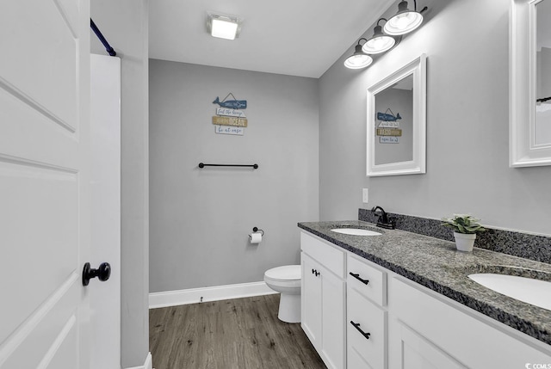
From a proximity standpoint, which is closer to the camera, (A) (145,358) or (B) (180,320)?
(A) (145,358)

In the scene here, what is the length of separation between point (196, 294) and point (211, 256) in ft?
1.32

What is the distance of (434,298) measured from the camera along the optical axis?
2.65 feet

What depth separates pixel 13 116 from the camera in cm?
41

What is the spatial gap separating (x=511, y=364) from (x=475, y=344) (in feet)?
0.26

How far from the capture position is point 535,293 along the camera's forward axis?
0.86m

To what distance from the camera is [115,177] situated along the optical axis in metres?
1.44

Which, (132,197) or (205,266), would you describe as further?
(205,266)

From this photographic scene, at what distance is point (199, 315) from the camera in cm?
240

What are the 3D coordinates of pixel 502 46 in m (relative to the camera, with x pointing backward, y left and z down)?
(-1.16, -1.03, -0.63)

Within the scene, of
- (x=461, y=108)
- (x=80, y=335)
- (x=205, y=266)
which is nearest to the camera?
(x=80, y=335)

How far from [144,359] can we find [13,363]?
4.67 feet

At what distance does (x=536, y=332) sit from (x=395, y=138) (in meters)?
1.50

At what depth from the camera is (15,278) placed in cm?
41

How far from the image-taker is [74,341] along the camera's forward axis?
2.17 ft

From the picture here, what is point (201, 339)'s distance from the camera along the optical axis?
2.03 m

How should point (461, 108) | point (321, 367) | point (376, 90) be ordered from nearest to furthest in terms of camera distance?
point (461, 108) < point (321, 367) < point (376, 90)

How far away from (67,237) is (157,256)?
2.15 meters

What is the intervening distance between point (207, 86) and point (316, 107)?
1.27m

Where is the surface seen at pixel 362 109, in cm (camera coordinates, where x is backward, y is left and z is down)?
(-224, -76, -65)

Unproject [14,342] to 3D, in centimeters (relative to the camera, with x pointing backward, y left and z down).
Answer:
(-40, 41, 25)

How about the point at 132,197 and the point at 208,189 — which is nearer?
the point at 132,197

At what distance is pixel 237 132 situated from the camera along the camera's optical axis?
2793mm
